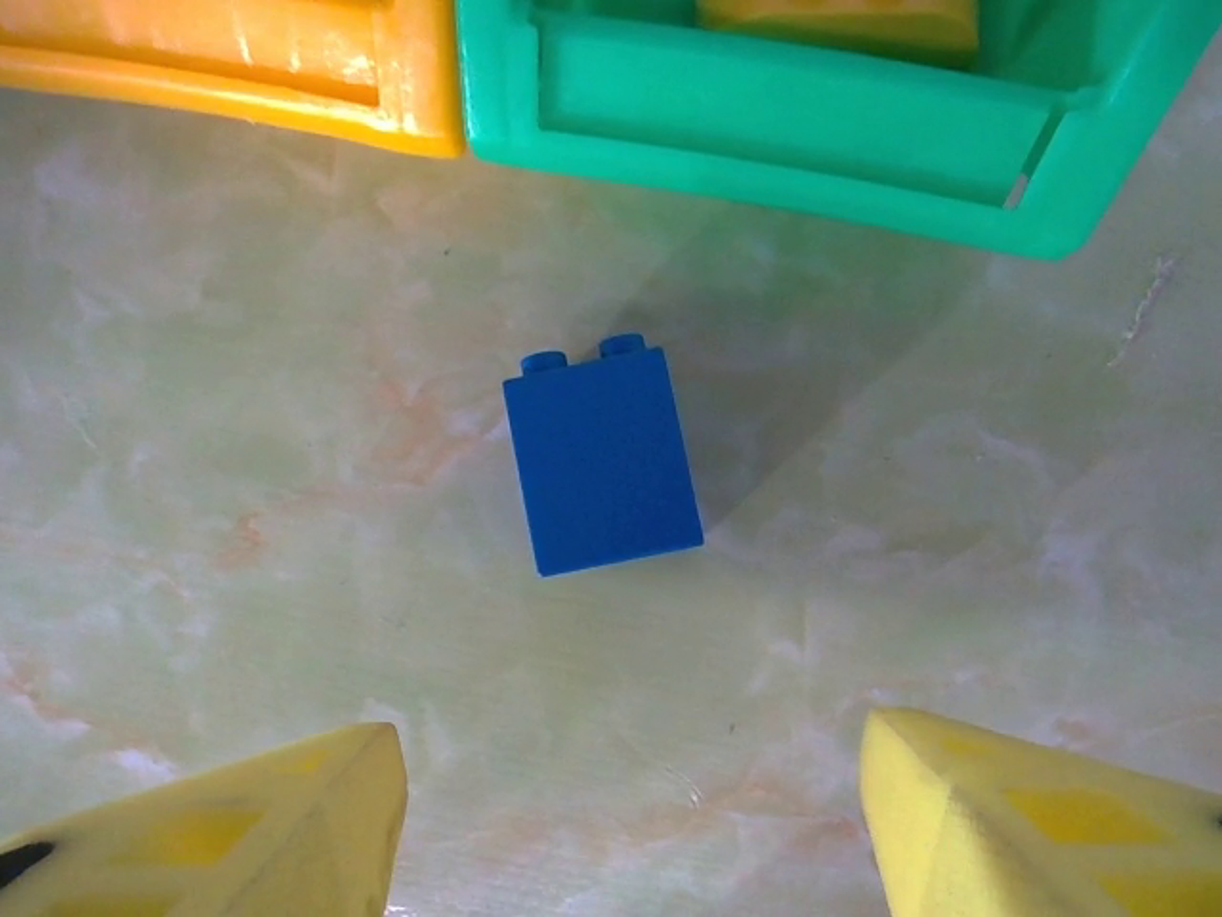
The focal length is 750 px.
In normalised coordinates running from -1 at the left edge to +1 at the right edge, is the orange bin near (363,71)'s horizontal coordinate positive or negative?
Negative
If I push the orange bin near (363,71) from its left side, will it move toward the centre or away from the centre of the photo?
Toward the centre
